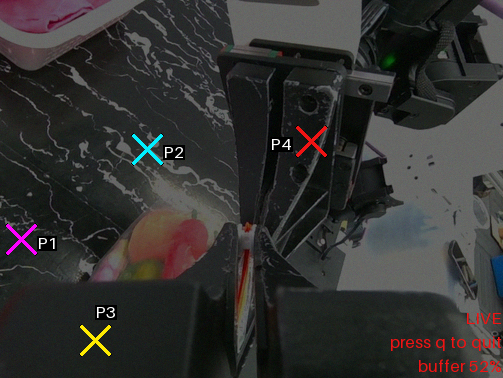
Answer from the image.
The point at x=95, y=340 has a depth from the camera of 1.2 in.
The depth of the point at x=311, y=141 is 5.3 in.
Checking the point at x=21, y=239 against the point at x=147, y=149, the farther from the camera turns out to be the point at x=147, y=149.
